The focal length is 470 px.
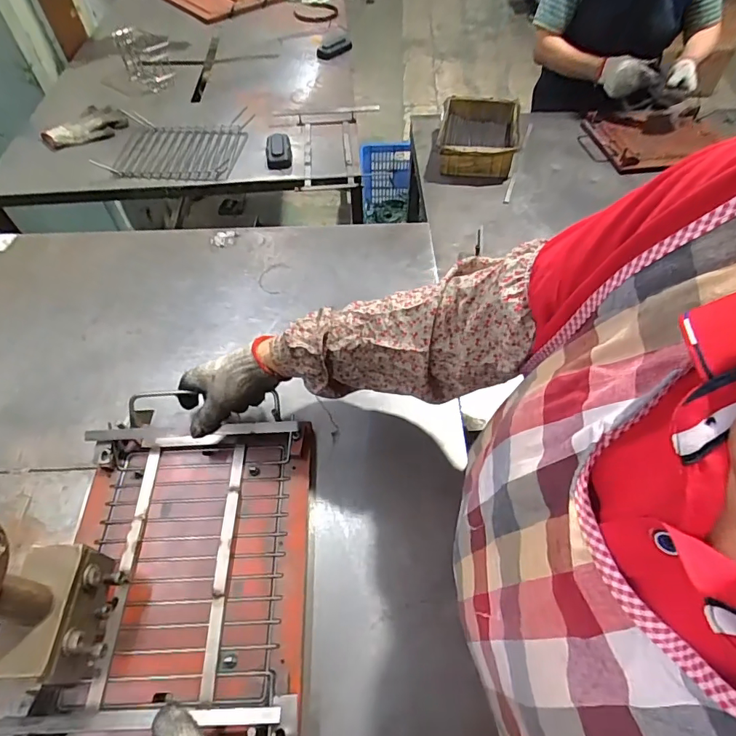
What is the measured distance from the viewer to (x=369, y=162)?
1.913 m

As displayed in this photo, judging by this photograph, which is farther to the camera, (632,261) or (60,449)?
(60,449)

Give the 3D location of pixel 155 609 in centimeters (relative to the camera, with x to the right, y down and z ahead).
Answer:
(-20.3, 23.1, 44.6)

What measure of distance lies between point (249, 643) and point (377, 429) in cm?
25.7

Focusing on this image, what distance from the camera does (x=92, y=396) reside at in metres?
0.599

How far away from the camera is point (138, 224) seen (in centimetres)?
186.7

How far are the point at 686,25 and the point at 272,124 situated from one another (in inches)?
44.13

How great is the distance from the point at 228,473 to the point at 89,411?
0.699ft

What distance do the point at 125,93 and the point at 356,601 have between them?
1.319 metres

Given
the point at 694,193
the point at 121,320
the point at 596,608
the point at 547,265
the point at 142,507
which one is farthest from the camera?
the point at 121,320

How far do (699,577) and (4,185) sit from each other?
1.183m

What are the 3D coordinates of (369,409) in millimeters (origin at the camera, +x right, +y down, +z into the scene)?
(1, 51, 580)

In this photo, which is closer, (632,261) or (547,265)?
(632,261)

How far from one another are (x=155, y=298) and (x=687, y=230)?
663mm

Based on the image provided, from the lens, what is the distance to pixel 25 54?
1191 mm

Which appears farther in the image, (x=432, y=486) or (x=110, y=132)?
(x=110, y=132)

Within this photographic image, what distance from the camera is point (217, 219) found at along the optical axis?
6.709ft

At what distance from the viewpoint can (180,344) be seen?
2.103 ft

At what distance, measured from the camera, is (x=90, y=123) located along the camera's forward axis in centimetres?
105.9

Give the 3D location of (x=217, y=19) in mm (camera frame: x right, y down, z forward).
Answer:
(-459, -1060, 1420)

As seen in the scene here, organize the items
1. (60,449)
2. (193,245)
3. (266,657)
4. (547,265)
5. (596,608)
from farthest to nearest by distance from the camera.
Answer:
(193,245) > (60,449) > (266,657) > (547,265) > (596,608)

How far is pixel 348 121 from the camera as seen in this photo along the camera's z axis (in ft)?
3.487

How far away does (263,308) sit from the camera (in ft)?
2.232
